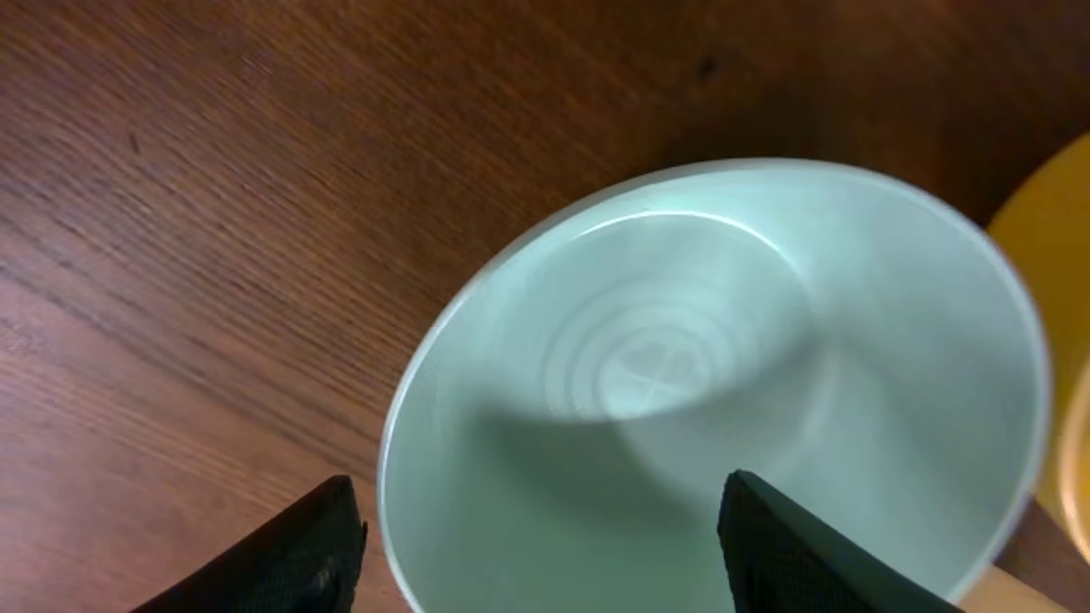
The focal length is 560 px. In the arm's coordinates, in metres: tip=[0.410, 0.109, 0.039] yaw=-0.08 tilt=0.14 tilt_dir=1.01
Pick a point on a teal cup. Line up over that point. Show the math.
Teal cup: at (758, 315)
Spot straight below the gripper: (531, 382)
Gap right in the image ≈ 0.055 m
Gap up in the image ≈ 0.017 m
Image right, in the arm's axes = (cos(yaw), sin(yaw)) = (cos(-0.08), sin(-0.08)) = (0.997, -0.080)
Image up, in the arm's axes = (-sin(yaw), cos(yaw)) = (0.080, 0.997)
Move = gap right × image right + gap up × image up = 0.055 × (0.997, -0.080) + 0.017 × (0.080, 0.997) = (0.056, 0.013) m
Target = tip + move = (0.410, 0.109) + (0.056, 0.013) = (0.466, 0.122) m
Distance to move = √(0.056² + 0.013²) = 0.057 m
Lined up already (within 0.02 m)? 0.057 ≥ 0.02, so no
